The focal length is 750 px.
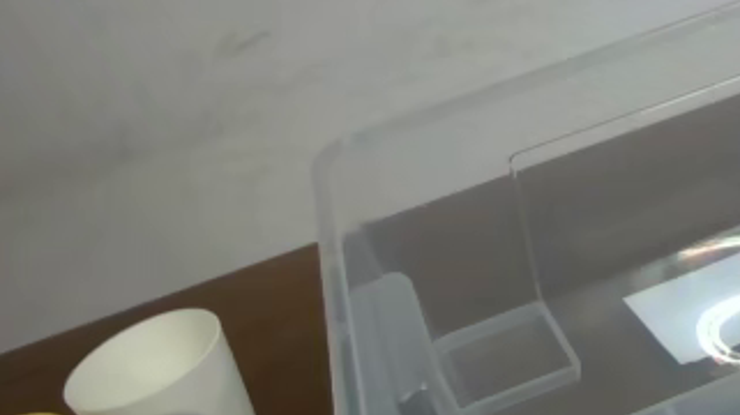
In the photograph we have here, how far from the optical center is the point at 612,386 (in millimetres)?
349

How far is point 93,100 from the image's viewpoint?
1.940 ft

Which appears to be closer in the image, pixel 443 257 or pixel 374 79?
pixel 443 257

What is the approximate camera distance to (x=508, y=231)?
0.414m

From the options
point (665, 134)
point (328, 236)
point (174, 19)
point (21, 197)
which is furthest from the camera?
point (21, 197)

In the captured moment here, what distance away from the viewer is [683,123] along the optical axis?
39.8 centimetres

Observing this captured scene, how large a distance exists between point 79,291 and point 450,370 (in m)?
0.362

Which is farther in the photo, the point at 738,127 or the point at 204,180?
the point at 204,180

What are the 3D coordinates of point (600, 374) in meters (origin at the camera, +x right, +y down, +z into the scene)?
(0.115, 0.084, 0.359)

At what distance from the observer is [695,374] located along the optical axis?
33.4cm

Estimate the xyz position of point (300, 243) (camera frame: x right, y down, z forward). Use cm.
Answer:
(-5.5, 3.0, 63.9)

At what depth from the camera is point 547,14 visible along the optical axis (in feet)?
1.915

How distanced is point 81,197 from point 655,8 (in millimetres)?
474

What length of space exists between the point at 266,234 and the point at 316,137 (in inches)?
3.62

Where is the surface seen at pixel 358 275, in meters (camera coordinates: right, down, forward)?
(-0.004, 0.027, 0.301)

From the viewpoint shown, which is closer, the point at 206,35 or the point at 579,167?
the point at 579,167

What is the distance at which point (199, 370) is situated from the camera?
1.160 feet

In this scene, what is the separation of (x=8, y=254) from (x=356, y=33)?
1.051 ft

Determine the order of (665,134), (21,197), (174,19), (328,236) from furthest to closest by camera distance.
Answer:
1. (21,197)
2. (174,19)
3. (665,134)
4. (328,236)

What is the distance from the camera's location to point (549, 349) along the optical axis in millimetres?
393

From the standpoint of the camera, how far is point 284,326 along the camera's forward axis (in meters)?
0.531

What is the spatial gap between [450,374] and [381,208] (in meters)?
0.098

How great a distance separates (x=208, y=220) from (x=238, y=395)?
26.7 centimetres
